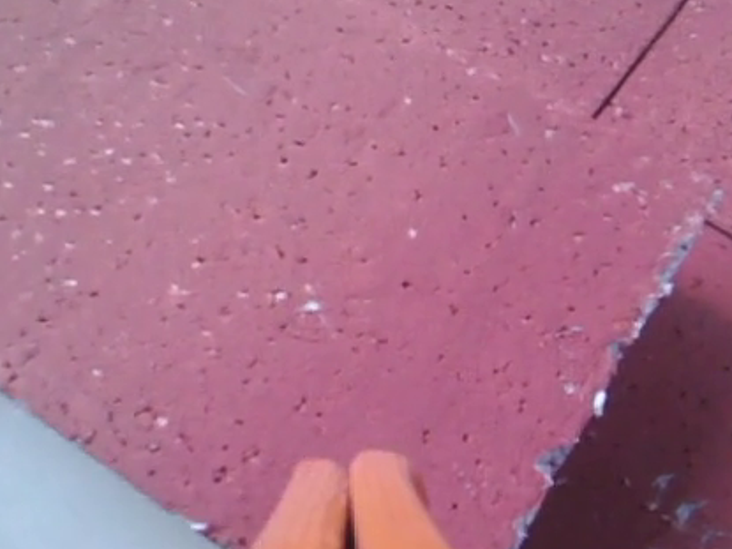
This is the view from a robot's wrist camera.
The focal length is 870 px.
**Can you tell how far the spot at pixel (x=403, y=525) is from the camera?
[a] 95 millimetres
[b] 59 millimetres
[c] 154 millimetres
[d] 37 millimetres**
[a] 95 millimetres

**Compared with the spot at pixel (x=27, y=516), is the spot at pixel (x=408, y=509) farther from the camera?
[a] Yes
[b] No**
[b] No

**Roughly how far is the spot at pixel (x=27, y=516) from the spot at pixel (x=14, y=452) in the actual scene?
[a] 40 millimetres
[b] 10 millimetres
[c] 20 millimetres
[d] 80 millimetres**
[c] 20 millimetres

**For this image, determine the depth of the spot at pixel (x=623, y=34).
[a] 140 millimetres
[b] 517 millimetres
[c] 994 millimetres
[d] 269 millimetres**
[d] 269 millimetres

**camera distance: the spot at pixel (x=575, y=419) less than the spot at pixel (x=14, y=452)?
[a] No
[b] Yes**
[b] Yes

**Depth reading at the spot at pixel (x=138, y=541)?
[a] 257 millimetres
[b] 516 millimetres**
[a] 257 millimetres

